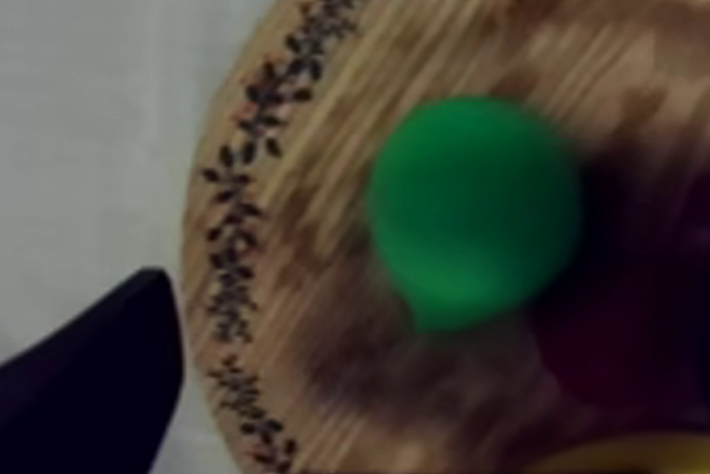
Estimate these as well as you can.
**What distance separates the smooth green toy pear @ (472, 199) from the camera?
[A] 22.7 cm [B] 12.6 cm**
A

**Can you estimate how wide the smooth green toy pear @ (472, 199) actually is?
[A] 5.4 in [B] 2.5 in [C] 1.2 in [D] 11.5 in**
B

